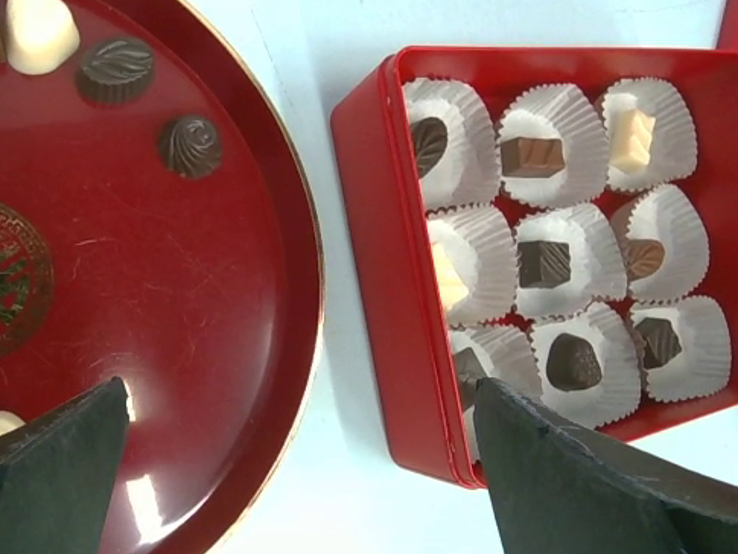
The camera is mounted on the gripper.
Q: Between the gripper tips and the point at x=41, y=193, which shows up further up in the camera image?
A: The point at x=41, y=193
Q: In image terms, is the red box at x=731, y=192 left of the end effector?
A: No
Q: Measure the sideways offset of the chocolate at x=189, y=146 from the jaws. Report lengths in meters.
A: Left: 0.049 m
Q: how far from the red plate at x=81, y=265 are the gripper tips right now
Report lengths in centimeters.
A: Around 15.0 cm
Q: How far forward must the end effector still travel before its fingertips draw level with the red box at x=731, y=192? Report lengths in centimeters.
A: Around 21.2 cm
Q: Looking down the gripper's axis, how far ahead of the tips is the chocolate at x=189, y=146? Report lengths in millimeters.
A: Around 146 mm
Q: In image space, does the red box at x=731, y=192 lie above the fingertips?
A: Yes
